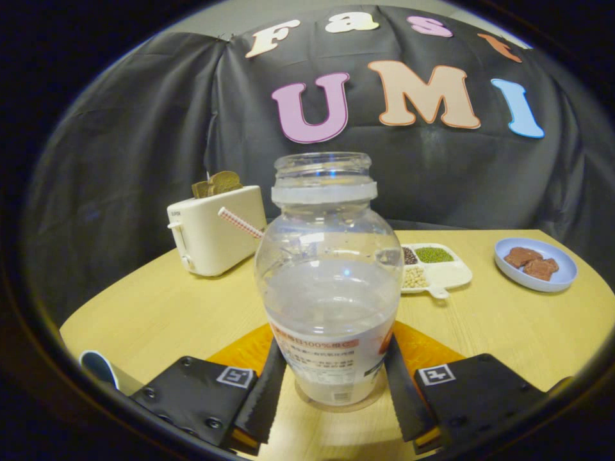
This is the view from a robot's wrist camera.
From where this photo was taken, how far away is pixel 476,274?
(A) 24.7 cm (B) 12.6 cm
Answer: A
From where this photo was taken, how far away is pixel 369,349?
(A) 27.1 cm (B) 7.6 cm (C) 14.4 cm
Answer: B
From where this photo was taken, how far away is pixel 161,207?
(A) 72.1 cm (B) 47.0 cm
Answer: A
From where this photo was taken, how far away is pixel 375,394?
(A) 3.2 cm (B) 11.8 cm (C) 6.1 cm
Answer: B
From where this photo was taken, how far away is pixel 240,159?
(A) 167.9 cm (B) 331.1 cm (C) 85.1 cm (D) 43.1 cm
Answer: C
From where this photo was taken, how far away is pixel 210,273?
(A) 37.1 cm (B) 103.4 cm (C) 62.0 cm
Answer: A
